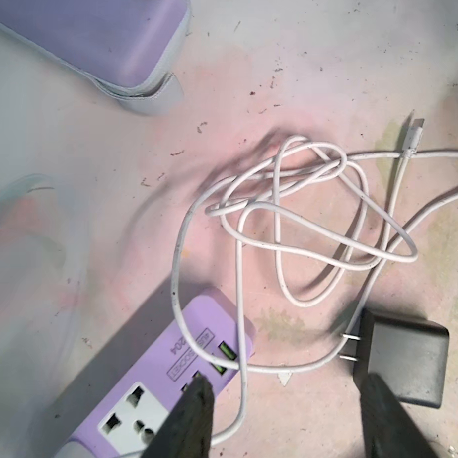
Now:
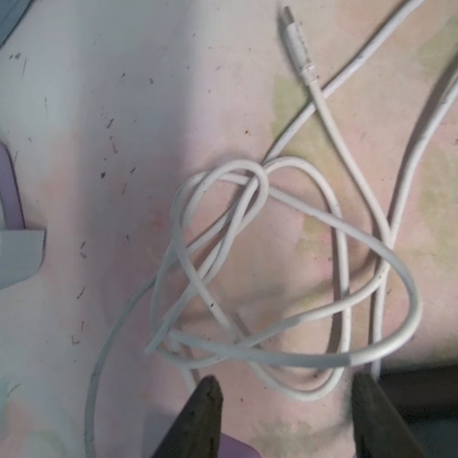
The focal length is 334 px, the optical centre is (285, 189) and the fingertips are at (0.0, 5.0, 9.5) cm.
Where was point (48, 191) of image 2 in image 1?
[199, 73]
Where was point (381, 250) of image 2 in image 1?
[402, 232]
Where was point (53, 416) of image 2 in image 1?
[72, 230]
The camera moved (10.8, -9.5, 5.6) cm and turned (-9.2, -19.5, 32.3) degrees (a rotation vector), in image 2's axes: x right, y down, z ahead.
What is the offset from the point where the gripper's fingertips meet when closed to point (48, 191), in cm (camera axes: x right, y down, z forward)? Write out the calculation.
Match in image 1: (199, 73)
Lens distortion: small
Corrected for the turn = (199, 73) rotated by (9.2, 19.5, -32.3) degrees = (244, 55)
Parallax in x = 244 - 48 = 196 px
Pixels from centre = 244 - 285 = -41 px
Depth = (focal length · move right - pixels from centre · move ahead) / parallax = (334 · 10.8 - (-41) · 5.6) / 196 = (3607.2 - (-229.6)) / 196 = 3836.8 / 196 = 19.6 cm
Right of the camera = (x - centre x) · depth / focal length = (48 - 285) · 19.6 / 334 = -13.9 cm
Down from the camera = (y - centre y) · depth / focal length = (191 - 189) · 19.6 / 334 = 0.1 cm
From the fingertips = (right, down, depth) - fingertips = (-13.9, 0.1, 19.6) - (0.0, 5.0, 9.5) = (-13.9, -4.9, 10.1) cm
Between the fingers? no
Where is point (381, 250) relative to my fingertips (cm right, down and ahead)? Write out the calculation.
Match in image 1: (402, 232)
Lens distortion: small
Corrected for the turn = (402, 232) rotated by (9.2, 19.5, -32.3) degrees = (539, 63)
Parallax in y = 63 - 250 = -187 px
Pixels from centre = 63 - 189 = -126 px
Depth = (focal length · move down - pixels from centre · move ahead) / parallax = (334 · (-9.5) - (-126) · 5.6) / (-187) = (-3173 - (-705.6)) / (-187) = -2467.4 / (-187) = 13.2 cm
Right of the camera ≈ 3.8 cm
Down from the camera ≈ 2.2 cm
From the fingertips = (right, down, depth) - fingertips = (3.8, 2.2, 13.2) - (0.0, 5.0, 9.5) = (3.8, -2.8, 3.7) cm
Between the fingers? no
